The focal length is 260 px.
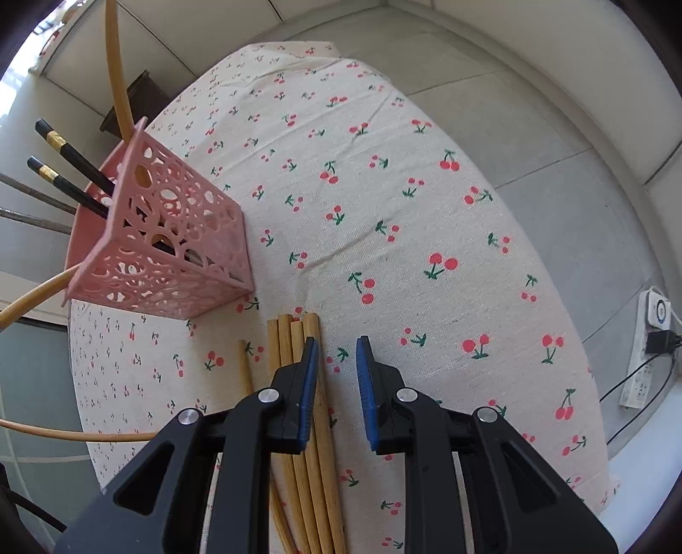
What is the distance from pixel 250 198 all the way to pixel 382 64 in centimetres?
64.3

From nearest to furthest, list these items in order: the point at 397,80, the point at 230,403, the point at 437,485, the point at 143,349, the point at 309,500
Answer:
the point at 437,485
the point at 309,500
the point at 230,403
the point at 143,349
the point at 397,80

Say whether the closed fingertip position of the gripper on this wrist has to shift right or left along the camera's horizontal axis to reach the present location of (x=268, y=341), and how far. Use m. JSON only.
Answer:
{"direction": "left", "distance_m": 0.041}

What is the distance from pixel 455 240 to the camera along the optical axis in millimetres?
127

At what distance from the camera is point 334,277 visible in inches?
5.68

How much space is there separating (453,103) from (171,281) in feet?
1.965

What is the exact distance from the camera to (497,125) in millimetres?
388

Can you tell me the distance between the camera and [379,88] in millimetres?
168

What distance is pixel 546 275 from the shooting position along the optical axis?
107 millimetres

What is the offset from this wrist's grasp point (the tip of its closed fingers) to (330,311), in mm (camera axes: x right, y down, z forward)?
(-5, -21, 12)

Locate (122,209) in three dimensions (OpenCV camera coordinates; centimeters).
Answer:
(-8.0, -2.7, 7.1)

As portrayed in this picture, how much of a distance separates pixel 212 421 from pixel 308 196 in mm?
137

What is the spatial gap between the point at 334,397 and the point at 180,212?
0.123 meters

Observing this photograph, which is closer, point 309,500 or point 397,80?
point 309,500

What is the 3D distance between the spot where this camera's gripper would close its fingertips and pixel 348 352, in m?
0.006

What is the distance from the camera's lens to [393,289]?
13.2 centimetres

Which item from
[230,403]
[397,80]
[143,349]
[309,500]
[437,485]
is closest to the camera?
[437,485]

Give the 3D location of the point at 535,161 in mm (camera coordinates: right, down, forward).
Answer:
(376, -228, 352)

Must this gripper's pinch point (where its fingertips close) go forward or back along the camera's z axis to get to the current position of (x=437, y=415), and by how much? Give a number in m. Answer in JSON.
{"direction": "back", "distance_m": 0.062}

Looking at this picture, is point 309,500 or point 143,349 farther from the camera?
point 143,349

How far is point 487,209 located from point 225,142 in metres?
0.219

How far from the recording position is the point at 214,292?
142 mm

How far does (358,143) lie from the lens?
15.9 centimetres

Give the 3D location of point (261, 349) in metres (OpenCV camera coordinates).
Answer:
(-0.045, 0.040, 0.150)

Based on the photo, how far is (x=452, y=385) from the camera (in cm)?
11.2

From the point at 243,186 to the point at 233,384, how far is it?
0.143 meters
